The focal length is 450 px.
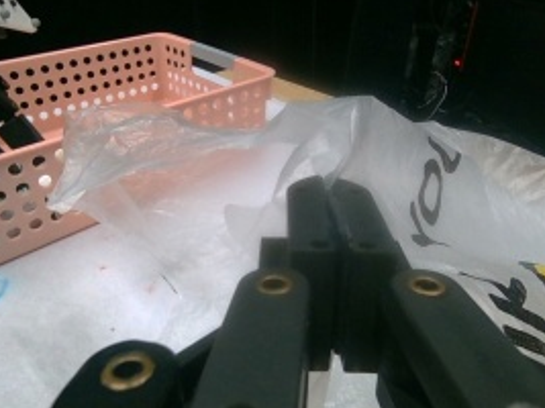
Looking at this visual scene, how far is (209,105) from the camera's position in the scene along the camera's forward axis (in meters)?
0.38

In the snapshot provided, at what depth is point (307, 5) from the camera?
4.680ft

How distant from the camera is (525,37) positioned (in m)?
1.56

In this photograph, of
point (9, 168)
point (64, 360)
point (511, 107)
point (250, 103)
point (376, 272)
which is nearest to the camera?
point (376, 272)

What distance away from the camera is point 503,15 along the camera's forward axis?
5.331ft

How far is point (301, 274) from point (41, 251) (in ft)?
1.03

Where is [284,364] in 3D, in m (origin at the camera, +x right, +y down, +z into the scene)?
(0.002, 0.020, 0.055)

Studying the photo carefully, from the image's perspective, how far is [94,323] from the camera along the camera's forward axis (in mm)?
276

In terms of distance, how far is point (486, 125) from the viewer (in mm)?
1798

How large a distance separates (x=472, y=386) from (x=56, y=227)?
0.34m

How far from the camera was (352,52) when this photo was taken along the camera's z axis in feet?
4.69

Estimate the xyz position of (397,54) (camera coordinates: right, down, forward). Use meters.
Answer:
(0.461, -0.555, 1.619)

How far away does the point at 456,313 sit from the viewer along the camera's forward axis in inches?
2.49

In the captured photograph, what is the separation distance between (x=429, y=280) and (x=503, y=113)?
1906 millimetres

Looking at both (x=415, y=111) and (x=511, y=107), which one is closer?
(x=511, y=107)

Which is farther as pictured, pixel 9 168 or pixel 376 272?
pixel 9 168

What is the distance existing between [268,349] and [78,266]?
29.7cm
